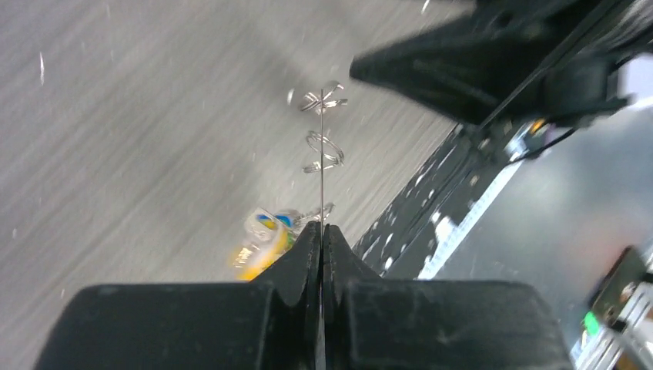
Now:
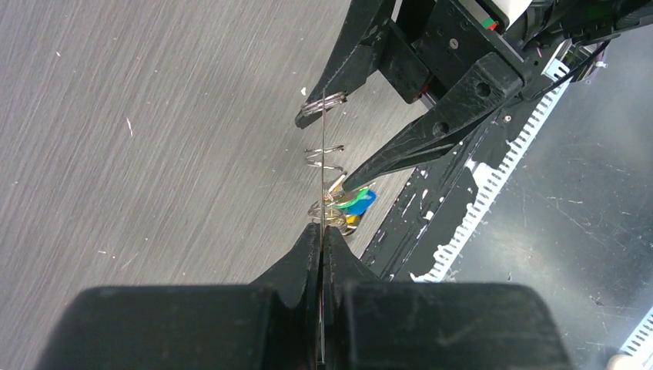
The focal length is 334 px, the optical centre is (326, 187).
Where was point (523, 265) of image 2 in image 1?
hidden
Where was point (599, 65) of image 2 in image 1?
[545, 152]
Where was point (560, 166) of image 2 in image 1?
[506, 235]
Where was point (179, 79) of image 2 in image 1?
[140, 30]
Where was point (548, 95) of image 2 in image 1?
[507, 167]
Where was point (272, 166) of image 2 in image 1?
[232, 170]
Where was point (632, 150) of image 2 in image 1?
[556, 232]
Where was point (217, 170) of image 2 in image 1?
[158, 159]
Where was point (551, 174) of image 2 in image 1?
[498, 241]
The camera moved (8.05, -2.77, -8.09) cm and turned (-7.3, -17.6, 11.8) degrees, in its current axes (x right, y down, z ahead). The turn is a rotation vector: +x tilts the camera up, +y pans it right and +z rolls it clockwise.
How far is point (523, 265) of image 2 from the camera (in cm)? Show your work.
In image 1: hidden, so can't triangulate
Depth: about 51.7 cm
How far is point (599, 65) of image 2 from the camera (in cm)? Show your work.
In image 1: (545, 152)
Lens distortion: small
Corrected for the turn = (545, 152) rotated by (7.3, 17.6, -11.8) degrees = (726, 15)
Disparity in x = 726 - 599 = 127 px
Pixels from centre = 726 - 326 = 400 px
Depth = (focal length * move right - pixels from centre * move ahead) / disparity = (334 * 8.05 - 400 * (-8.09)) / 127 = (2688.7 - (-3236)) / 127 = 5924.7 / 127 = 46.7 cm
